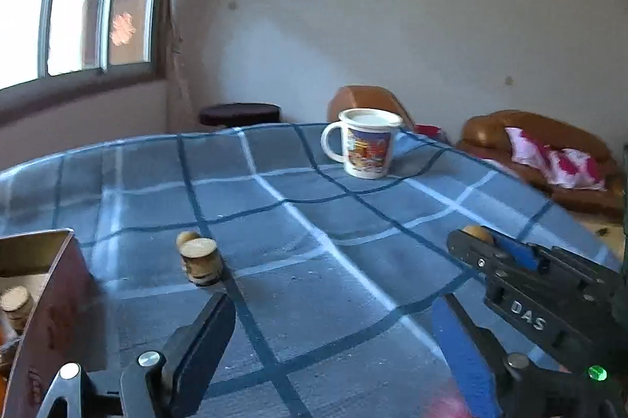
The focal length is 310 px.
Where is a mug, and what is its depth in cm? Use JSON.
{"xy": [368, 131], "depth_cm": 44.4}
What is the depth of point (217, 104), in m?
2.454
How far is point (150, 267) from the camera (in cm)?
24.3
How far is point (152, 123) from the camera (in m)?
1.950
